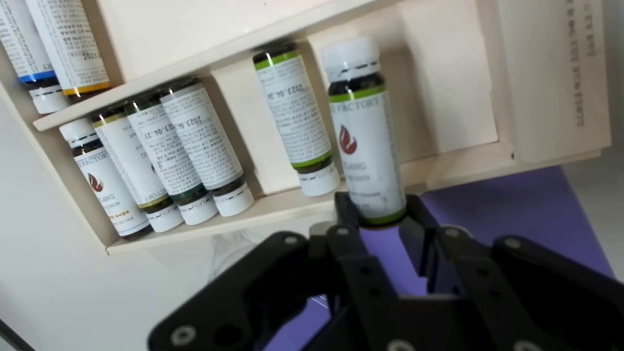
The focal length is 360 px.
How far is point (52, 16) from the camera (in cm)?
18.4
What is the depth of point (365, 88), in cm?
13.8
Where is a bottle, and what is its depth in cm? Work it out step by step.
Pixel: (278, 62)
Edges: (273, 48), (325, 193)
Apparent size = √((325 - 273)² + (193 - 48)²) = 154 px
Physical size ≈ 7.7 cm
Depth = focal length · physical size / apparent size = 360 · 7.7 / 154 = 18.0 cm
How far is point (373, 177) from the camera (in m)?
0.148
